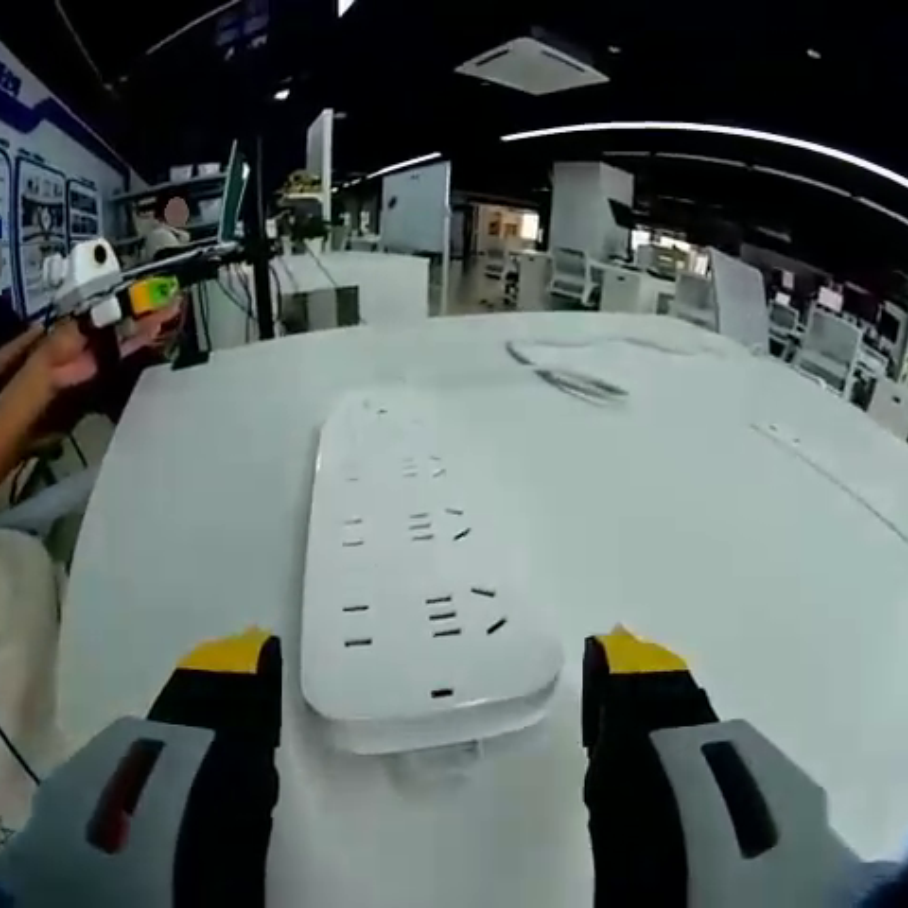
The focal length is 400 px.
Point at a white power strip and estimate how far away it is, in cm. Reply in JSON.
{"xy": [426, 644], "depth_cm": 9.0}
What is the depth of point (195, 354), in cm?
42.8
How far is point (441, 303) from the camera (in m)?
2.21
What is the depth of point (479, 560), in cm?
11.6
